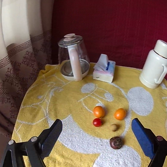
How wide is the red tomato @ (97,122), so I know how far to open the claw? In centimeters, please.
roughly 3.1 cm
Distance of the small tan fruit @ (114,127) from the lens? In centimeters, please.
Depth: 27.3 cm.
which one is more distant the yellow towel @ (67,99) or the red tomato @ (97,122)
I'd go with the yellow towel.
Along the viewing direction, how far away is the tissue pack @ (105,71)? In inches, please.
About 16.1 in.
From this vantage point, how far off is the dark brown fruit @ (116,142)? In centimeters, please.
The dark brown fruit @ (116,142) sits about 24.0 cm away.
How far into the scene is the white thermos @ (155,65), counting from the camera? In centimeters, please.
34.0 cm.
